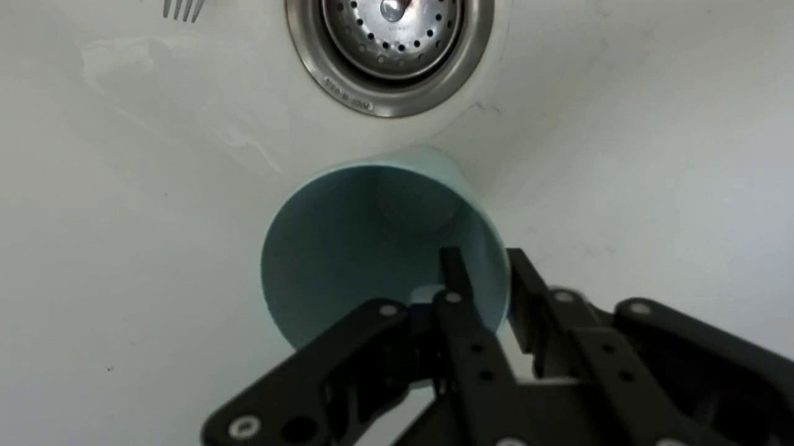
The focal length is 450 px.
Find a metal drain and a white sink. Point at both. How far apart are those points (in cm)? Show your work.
Metal drain: at (384, 102), depth ≈ 28.0 cm
White sink: at (155, 248), depth ≈ 30.7 cm
Offset in the image plane ≈ 18.0 cm
Depth offset = 30.7 - 28.0 = 2.7 cm
Total distance = √(offset in the image plane² + depth offset²) = √(18.0² + 2.7²) = 18.2 cm
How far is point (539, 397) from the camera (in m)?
0.091
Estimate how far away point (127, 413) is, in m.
0.341
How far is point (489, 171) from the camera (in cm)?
28.6
